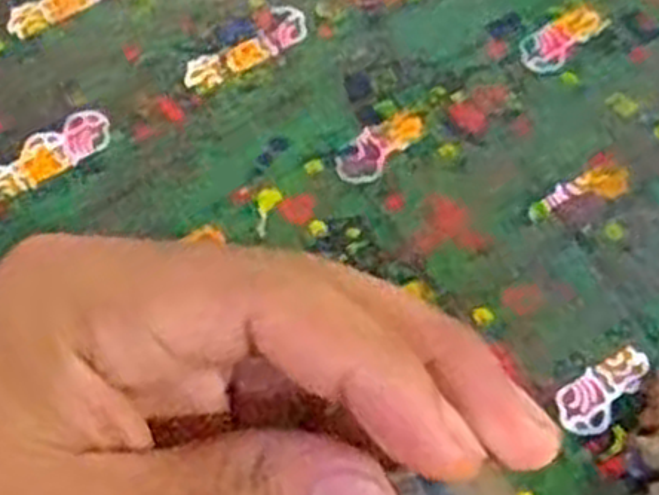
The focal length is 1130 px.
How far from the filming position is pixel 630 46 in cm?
39.8

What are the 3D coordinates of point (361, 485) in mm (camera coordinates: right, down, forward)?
(6, 44, 211)

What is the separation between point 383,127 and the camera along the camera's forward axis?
0.376 m

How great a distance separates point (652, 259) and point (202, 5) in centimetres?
17.1

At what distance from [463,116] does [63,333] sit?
21.0 centimetres

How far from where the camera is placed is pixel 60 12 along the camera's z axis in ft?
1.266

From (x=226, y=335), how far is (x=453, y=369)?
0.140 feet

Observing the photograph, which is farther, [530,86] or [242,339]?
[530,86]

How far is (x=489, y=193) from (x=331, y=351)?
0.610 feet

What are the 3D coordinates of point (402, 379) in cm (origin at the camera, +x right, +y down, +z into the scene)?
(1.2, 2.3, 19.4)

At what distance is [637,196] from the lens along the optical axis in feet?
1.225

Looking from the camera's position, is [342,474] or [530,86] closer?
[342,474]

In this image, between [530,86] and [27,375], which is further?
[530,86]

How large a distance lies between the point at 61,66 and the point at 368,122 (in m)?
0.104

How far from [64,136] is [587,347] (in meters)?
0.177

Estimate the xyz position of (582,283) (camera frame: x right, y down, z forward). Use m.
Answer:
(0.078, 0.011, 0.359)

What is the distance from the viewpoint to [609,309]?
355mm

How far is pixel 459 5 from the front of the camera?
0.399 meters

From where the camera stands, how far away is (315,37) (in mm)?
390

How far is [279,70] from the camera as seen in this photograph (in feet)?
1.258

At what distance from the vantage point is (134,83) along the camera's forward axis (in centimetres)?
37.5
